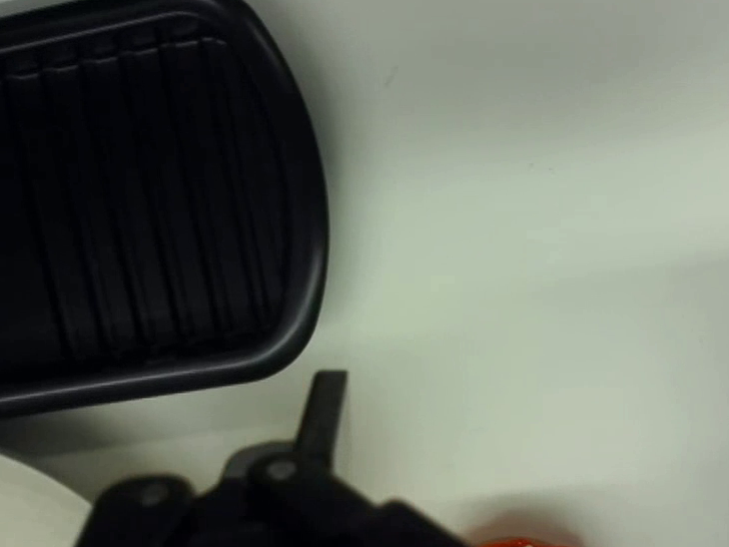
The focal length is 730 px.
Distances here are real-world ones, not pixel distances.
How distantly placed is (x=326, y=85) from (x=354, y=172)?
0.036m

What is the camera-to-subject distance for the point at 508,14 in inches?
11.21

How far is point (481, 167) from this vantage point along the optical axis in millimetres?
294

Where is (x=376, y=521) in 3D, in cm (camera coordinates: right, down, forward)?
(0.2, 3.2, 9.4)

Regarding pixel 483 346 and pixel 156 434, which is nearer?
pixel 483 346

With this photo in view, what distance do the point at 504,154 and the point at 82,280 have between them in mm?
188

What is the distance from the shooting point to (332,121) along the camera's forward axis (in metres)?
0.301

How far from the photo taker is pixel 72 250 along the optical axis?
32.5cm

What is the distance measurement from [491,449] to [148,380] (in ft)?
0.470

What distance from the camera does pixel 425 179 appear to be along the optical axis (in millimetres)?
298

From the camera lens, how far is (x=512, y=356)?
302 mm

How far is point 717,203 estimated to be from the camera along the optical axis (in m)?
0.281

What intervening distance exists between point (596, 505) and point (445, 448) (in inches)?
2.69

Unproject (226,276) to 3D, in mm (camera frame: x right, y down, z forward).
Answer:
(-58, 1, 316)

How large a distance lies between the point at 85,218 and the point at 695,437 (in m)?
0.272

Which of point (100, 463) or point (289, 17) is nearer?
point (289, 17)

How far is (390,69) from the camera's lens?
0.967ft

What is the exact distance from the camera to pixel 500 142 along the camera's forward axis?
0.292 m

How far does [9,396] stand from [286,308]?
119 mm

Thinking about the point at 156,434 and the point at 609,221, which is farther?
the point at 156,434

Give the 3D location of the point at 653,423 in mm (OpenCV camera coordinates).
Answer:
(119, 62, 296)
